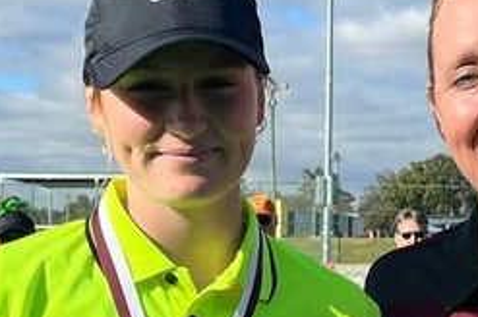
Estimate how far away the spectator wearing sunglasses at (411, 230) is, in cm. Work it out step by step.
Edge pixels: (408, 207), (408, 246)
Physical size: about 30.0 cm
Size in the image = 246 - 207 = 39 px
Focal length: about 1190 px
Depth = focal length * physical size / size in the image = 1190 * 30.0 / 39 = 915.4 cm
